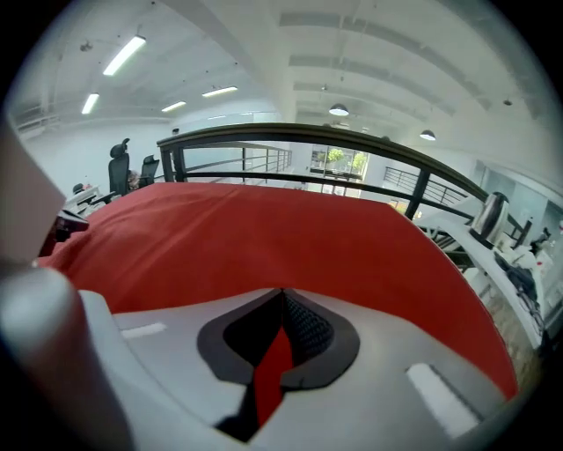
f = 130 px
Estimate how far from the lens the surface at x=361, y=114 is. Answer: 414cm
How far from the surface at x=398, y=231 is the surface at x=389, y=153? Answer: 43cm
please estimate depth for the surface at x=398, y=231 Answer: 28cm
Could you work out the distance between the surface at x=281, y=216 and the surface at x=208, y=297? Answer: 22cm
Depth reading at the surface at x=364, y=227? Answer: 29cm
